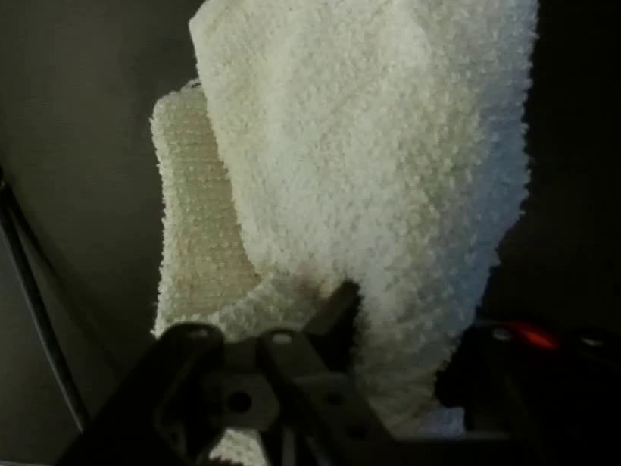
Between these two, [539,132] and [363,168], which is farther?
[539,132]

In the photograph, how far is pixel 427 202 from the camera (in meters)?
0.128

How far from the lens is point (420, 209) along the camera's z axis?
12.9cm

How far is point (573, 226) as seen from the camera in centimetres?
25.0

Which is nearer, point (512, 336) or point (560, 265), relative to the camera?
point (512, 336)

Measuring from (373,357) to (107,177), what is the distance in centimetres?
20.8

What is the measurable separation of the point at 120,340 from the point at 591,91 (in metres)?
0.287

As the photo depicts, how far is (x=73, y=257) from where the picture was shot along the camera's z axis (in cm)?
32.3

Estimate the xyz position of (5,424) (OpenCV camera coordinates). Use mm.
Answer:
(-231, 146, 409)

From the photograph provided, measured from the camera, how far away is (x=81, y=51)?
263 millimetres

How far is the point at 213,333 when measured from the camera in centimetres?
12.2

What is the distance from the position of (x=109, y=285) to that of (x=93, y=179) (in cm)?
6.8

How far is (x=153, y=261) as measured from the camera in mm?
311

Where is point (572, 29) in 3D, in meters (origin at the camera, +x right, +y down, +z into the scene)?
(0.098, -0.077, 0.216)

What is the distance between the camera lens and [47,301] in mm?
344

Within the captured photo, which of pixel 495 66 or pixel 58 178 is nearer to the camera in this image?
pixel 495 66

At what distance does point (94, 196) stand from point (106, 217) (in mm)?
13

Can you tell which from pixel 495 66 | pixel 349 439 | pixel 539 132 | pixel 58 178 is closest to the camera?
pixel 349 439

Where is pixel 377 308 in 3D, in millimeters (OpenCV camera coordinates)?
(16, 18, 136)

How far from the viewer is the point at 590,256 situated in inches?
10.04

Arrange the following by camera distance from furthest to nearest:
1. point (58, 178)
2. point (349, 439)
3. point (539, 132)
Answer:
point (58, 178), point (539, 132), point (349, 439)

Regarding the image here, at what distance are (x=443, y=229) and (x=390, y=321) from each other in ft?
0.083

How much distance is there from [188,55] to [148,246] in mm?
111
